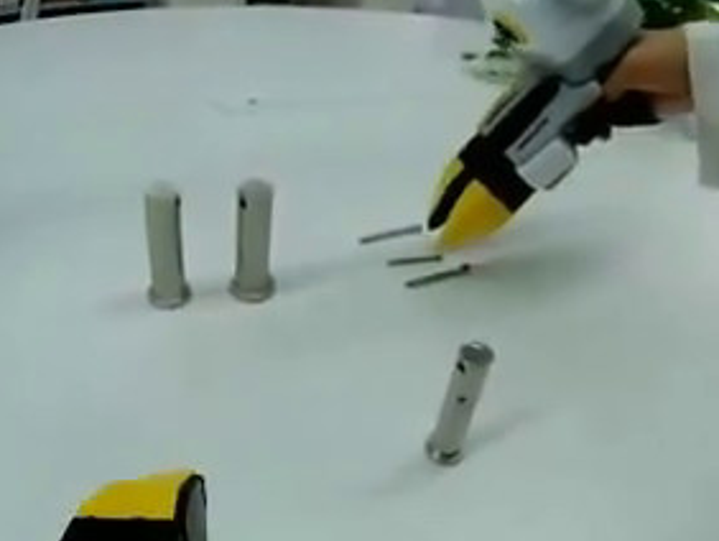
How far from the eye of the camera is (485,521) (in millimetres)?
205

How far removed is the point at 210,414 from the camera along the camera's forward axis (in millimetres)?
236

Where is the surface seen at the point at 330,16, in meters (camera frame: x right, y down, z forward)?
(-0.085, -0.531, 1.062)

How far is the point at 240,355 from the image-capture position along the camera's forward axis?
268 millimetres

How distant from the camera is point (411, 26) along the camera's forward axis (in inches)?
43.59

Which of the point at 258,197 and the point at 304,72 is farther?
the point at 304,72

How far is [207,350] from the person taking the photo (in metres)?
0.267

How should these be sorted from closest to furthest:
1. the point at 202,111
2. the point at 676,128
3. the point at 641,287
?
the point at 641,287 < the point at 202,111 < the point at 676,128

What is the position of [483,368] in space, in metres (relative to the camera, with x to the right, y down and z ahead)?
(0.046, 0.037, 0.198)

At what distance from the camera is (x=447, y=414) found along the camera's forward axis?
0.705 ft

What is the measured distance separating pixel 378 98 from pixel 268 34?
328 millimetres

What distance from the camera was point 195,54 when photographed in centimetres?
68.9

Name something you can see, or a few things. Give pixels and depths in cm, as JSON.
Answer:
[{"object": "upright metal pin", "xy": [167, 243], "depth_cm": 27.0}]

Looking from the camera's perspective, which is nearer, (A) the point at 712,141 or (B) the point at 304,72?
(A) the point at 712,141

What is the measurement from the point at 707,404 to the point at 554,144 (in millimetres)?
183

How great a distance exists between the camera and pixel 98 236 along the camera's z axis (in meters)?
0.330

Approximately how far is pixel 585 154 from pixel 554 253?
0.869 ft

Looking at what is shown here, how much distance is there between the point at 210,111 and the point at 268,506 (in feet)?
1.396
